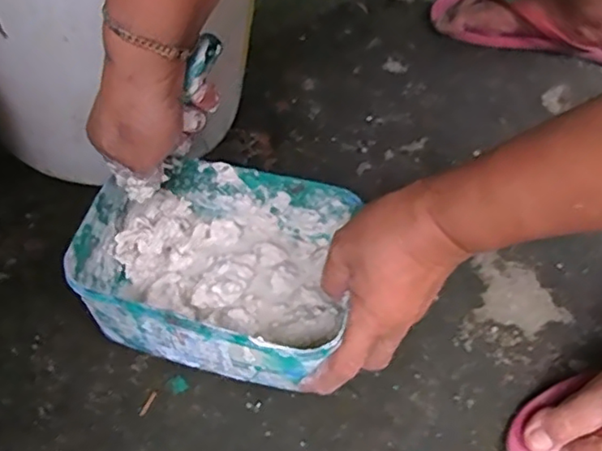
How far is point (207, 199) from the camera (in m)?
0.396
